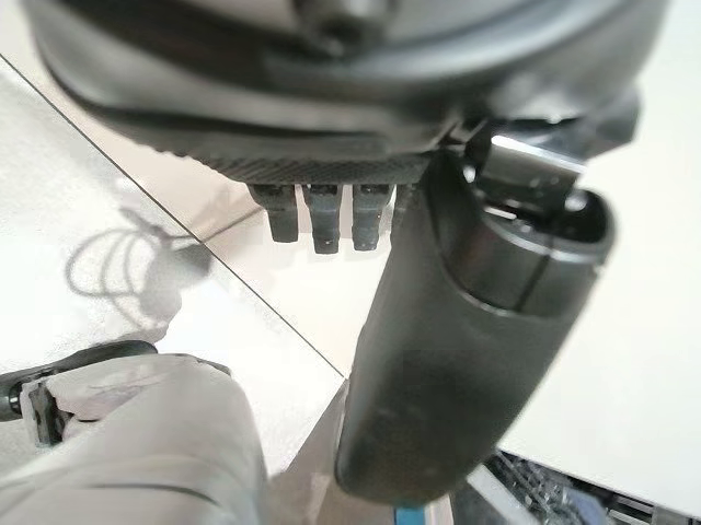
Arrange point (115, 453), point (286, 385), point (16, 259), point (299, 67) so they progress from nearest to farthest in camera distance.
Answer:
point (299, 67), point (115, 453), point (16, 259), point (286, 385)

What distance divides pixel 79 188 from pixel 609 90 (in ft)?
2.211

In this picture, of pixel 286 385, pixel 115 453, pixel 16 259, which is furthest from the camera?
pixel 286 385

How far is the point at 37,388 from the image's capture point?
1.146 feet

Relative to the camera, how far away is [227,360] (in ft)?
1.998

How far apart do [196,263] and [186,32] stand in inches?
24.03

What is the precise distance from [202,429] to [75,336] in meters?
0.490

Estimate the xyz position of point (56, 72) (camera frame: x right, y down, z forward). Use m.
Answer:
(-0.051, -0.034, 0.053)

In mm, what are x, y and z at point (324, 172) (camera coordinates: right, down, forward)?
(-10, -25, 77)

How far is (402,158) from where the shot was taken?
6.8cm

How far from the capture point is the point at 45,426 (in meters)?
0.344

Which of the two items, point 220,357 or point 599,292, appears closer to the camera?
point 599,292

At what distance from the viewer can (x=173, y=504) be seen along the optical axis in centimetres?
12.5

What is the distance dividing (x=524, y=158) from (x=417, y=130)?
0.018 metres

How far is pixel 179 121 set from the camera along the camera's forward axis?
58mm

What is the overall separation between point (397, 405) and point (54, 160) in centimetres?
67.2

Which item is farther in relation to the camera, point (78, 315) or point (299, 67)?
point (78, 315)

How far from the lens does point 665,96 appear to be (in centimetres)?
9.5

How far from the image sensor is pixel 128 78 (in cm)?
5.1

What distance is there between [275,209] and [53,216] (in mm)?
590

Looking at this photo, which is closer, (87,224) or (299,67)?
(299,67)

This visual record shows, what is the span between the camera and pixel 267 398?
2.108 ft

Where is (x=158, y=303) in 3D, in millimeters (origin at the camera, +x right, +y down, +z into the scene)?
(-350, 44, 560)
